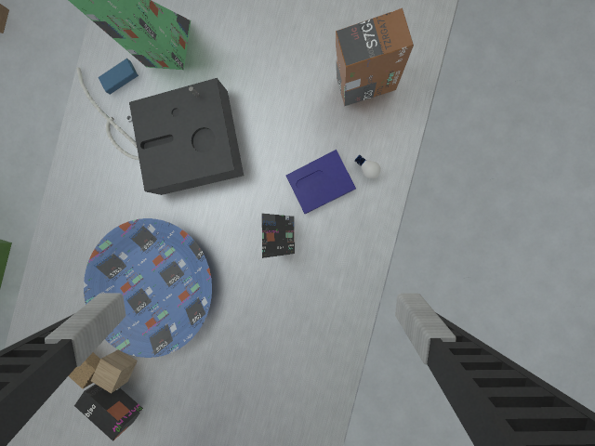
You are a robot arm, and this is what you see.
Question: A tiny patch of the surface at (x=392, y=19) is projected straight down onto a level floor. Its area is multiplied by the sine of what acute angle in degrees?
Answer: 90

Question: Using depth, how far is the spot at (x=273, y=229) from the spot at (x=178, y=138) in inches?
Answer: 7

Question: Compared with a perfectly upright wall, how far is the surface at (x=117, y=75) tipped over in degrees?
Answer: 89

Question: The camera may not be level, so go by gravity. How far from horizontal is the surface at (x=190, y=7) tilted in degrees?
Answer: 0

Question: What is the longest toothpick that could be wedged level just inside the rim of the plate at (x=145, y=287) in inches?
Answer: 8

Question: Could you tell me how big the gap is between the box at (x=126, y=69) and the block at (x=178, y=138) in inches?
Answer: 2

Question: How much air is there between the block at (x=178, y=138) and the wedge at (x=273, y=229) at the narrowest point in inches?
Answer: 3

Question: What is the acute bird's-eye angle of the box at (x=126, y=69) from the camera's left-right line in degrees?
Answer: 29

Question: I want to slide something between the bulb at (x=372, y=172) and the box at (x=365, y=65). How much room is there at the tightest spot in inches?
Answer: 3

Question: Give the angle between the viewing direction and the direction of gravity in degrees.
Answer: 8

